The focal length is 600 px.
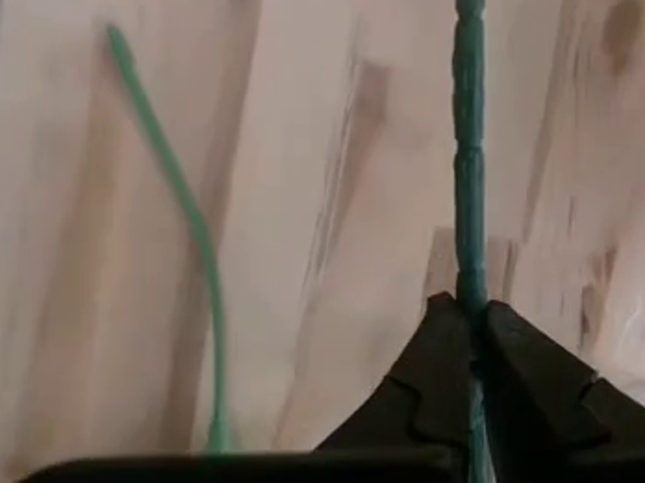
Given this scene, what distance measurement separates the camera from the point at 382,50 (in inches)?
9.73

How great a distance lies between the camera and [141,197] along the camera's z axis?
0.257 meters

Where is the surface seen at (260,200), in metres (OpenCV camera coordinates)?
(-0.024, -0.017, 0.257)

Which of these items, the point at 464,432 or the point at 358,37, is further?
the point at 358,37

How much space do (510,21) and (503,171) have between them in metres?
0.065

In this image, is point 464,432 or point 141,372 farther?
point 141,372

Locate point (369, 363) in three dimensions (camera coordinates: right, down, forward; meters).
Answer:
(0.022, 0.054, 0.270)

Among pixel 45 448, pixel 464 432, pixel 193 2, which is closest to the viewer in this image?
pixel 464 432

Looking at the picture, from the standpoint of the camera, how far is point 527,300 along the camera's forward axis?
0.266 metres

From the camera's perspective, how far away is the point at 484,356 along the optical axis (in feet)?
0.277

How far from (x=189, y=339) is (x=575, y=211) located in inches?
7.01

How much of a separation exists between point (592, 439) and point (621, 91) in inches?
9.39

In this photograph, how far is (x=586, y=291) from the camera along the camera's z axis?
0.265 metres

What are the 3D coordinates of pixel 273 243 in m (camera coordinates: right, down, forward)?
(-0.019, 0.001, 0.260)

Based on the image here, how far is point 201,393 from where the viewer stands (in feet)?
0.888

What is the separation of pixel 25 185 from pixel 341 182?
12.3cm

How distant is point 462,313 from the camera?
3.79 inches

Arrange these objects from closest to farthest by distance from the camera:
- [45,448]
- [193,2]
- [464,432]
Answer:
[464,432]
[193,2]
[45,448]

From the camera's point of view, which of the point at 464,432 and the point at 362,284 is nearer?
the point at 464,432

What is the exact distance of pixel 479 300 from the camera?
9.8cm

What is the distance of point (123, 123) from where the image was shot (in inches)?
9.91

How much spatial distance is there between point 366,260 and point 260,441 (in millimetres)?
93

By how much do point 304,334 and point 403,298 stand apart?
45 millimetres
